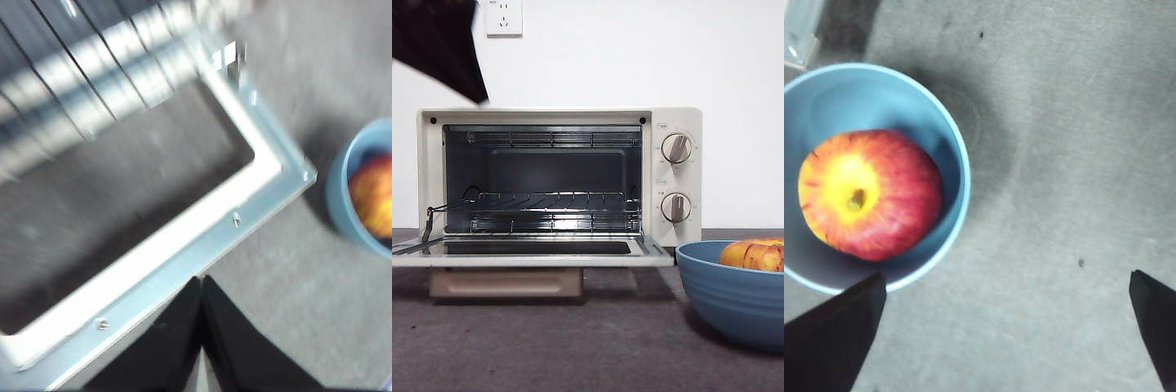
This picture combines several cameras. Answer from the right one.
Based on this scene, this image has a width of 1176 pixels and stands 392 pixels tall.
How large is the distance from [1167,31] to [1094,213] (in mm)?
131

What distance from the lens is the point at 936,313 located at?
0.251 m

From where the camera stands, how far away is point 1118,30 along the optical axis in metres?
0.240

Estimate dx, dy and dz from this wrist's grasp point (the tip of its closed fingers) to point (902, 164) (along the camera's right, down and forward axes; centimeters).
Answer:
(-4.9, -4.5, 6.6)

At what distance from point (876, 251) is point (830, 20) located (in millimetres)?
168

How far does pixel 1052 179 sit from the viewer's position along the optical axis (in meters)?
0.244

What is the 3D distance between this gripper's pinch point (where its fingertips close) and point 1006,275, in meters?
0.126

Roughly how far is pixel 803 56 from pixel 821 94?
0.040m

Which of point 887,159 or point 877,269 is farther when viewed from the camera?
point 877,269

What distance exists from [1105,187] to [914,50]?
159 millimetres

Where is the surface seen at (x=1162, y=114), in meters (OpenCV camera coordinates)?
(0.121, -0.054, 0.237)

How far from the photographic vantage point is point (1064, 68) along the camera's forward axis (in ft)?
0.799

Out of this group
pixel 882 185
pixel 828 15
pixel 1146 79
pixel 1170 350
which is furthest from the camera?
pixel 828 15

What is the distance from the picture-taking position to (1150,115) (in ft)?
0.779

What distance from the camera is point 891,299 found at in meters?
0.254

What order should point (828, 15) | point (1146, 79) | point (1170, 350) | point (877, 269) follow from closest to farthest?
point (1170, 350) < point (877, 269) < point (1146, 79) < point (828, 15)

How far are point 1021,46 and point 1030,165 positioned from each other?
3.14 inches

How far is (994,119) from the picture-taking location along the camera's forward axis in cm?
24.8

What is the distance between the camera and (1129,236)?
0.784 feet

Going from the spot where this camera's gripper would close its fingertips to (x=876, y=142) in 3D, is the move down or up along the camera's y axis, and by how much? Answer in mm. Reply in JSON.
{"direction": "up", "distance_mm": 56}

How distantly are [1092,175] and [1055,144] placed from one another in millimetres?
32

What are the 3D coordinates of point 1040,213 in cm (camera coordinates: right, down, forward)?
(4.1, 1.2, 24.5)

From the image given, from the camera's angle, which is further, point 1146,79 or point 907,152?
point 1146,79

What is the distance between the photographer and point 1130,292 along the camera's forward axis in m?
0.120

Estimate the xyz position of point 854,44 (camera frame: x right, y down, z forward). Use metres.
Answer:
(-0.084, -0.103, 0.257)

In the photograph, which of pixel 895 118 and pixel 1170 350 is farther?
pixel 895 118

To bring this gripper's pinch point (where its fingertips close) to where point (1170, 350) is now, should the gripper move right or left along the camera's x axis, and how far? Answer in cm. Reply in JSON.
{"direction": "right", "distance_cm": 4.0}
